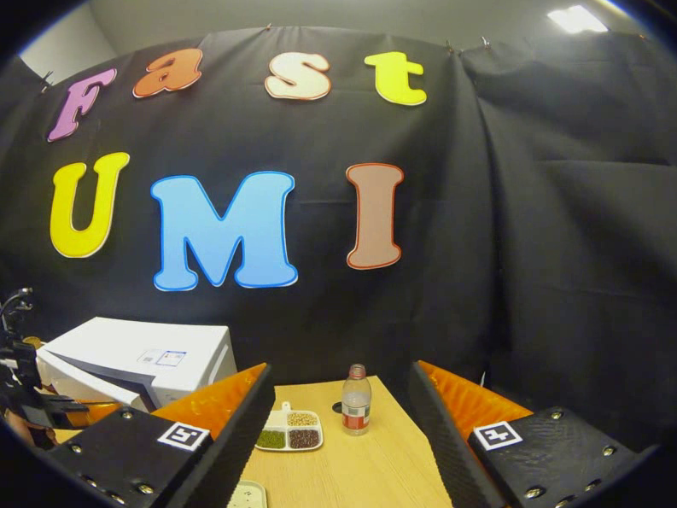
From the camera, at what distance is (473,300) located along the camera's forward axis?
2.498ft

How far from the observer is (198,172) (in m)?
0.551

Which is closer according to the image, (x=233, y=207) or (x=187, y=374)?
(x=187, y=374)

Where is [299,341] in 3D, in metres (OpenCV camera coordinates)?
(-0.104, 0.259, 0.679)

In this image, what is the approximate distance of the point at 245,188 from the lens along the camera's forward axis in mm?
589

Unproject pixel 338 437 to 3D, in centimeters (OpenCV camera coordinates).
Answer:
(-0.2, 45.0, 46.7)

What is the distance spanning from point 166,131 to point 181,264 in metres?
0.374

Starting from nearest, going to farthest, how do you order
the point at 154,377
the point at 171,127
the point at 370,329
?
the point at 154,377 < the point at 171,127 < the point at 370,329

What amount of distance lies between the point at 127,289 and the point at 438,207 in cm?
87.4

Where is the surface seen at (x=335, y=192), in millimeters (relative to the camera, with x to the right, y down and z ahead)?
(-8, -170, 649)

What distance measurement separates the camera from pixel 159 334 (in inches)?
18.64

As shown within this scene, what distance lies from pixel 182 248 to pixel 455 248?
0.720 meters

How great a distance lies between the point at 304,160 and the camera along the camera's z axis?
2.027 feet

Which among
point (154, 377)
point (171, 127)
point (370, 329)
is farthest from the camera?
point (370, 329)

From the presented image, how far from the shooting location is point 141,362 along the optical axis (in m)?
0.349

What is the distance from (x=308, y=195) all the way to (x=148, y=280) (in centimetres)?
46.3

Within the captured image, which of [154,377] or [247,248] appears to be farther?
[247,248]

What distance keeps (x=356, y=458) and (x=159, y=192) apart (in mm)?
776

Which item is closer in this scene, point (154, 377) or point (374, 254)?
point (154, 377)

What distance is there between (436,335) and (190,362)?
0.678 metres

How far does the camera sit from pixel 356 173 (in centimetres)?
65.1

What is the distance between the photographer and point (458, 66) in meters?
0.661

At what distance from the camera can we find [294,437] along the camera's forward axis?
0.455 metres
